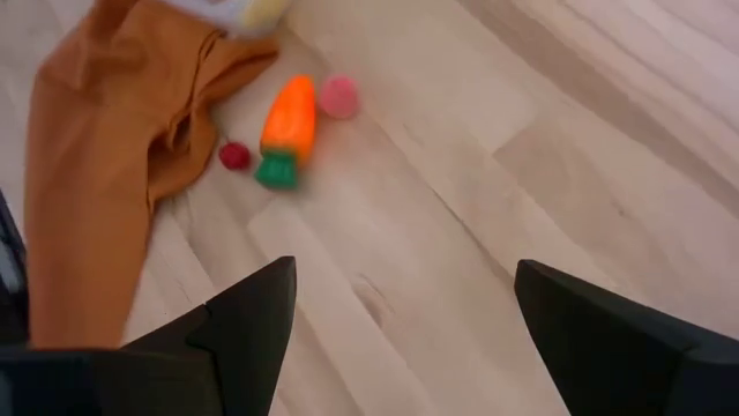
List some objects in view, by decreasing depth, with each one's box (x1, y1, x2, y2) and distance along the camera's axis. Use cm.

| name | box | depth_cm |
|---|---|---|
| orange cloth | [25, 0, 276, 348] | 34.0 |
| small red berry | [218, 142, 251, 170] | 30.0 |
| pink ball | [318, 75, 359, 119] | 28.2 |
| orange toy carrot | [255, 75, 315, 188] | 27.3 |

